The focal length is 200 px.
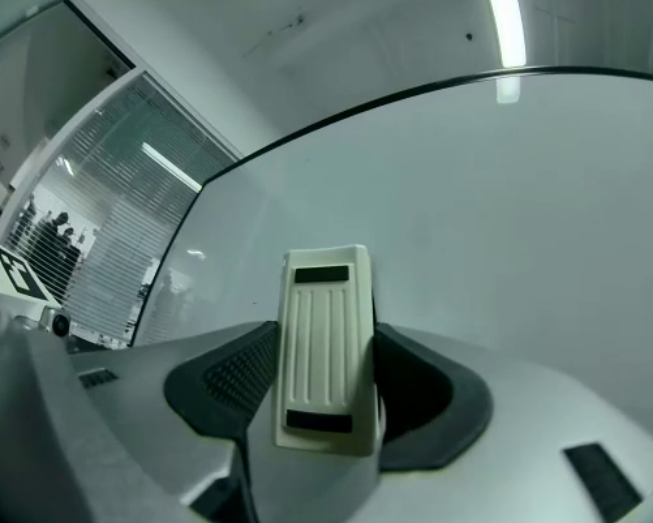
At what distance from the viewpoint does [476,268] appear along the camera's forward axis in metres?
0.10

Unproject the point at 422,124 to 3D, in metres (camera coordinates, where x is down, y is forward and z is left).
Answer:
(-0.143, 0.165, -0.104)

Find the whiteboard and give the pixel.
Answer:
(537, 239)

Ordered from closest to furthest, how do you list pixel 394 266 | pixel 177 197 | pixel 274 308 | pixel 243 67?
1. pixel 394 266
2. pixel 274 308
3. pixel 177 197
4. pixel 243 67

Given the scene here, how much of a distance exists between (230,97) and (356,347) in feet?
5.91

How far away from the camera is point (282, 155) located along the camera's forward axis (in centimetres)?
28.9

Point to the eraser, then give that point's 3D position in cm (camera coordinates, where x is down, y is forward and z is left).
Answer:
[327, 348], at (4.4, 9.8, -0.1)

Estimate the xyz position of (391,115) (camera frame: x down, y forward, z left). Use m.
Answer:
(-0.180, 0.196, -0.082)

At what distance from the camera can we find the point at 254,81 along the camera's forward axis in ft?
4.12

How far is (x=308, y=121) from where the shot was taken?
6.070 ft

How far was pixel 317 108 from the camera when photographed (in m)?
1.93

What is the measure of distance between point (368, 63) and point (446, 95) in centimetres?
210.0

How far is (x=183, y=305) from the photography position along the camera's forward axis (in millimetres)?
256

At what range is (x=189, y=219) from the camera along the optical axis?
1.334 feet

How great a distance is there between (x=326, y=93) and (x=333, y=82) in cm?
15.0

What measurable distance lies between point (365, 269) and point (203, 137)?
1.47 m

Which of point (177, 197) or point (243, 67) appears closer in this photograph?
point (177, 197)

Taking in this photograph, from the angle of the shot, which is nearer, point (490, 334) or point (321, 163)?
point (490, 334)

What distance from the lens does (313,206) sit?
7.69 inches
